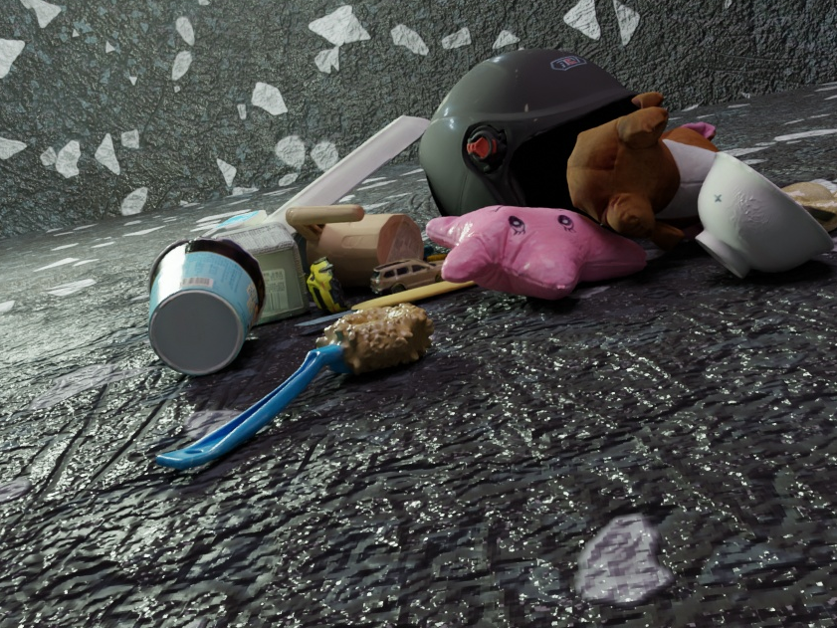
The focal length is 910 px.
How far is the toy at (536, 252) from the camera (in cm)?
81.6
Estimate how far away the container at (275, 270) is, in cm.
96.4
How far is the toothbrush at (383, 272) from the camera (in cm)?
106.3
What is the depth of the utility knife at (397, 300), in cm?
88.1
